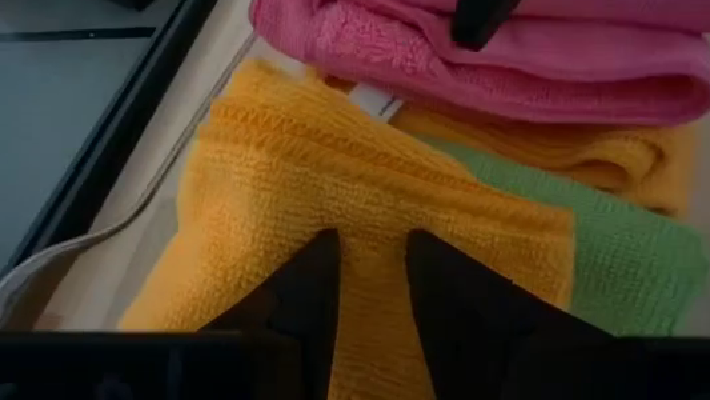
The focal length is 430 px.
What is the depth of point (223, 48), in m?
0.305
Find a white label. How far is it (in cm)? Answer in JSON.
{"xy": [378, 103], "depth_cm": 17.0}
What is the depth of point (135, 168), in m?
0.261
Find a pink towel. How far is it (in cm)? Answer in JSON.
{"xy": [558, 72], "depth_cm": 13.4}
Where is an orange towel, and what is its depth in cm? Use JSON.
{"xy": [301, 168], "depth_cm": 10.5}
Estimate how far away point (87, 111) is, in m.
1.680
